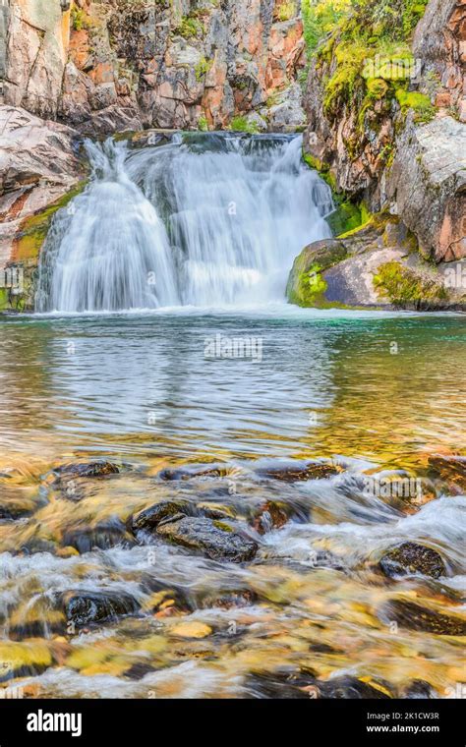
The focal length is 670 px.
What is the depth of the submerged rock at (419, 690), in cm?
233.4
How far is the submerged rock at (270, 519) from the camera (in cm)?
373.4
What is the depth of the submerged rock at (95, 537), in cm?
346.1
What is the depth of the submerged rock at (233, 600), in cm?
297.5
